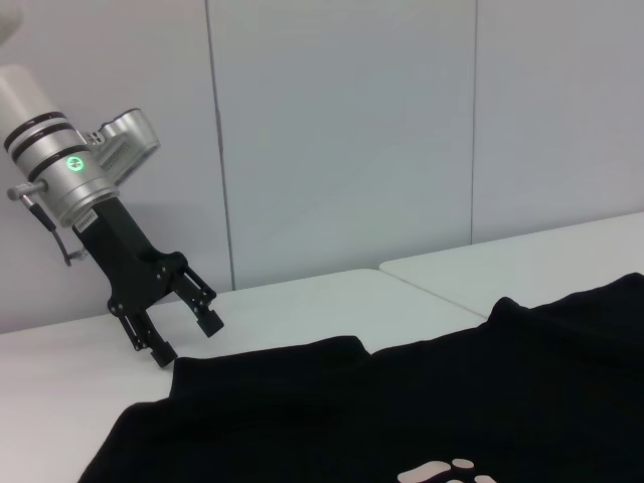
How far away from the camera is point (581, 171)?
1.033 m

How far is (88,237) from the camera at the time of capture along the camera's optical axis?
21.03 inches

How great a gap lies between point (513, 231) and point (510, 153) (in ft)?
0.433

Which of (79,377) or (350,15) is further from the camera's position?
(350,15)

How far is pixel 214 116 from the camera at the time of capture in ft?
2.500

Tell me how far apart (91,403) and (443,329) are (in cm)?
34.2

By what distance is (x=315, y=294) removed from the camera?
759 millimetres

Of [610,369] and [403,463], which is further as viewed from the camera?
[610,369]

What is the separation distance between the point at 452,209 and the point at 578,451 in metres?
0.573

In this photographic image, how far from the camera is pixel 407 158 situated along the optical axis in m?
0.891

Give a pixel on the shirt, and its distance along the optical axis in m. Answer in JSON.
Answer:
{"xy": [404, 401], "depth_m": 0.477}

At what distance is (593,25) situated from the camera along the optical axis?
96.8cm

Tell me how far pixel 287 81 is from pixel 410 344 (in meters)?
0.391

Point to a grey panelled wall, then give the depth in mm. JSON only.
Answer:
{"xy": [343, 130], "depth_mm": 838}

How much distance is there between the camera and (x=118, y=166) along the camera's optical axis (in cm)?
57.0

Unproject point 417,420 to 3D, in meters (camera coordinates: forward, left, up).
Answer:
(0.449, -0.065, -0.130)

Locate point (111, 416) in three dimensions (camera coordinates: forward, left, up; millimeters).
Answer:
(494, 174, -139)

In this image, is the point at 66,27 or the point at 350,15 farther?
the point at 350,15

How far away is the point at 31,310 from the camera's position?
72.6 centimetres
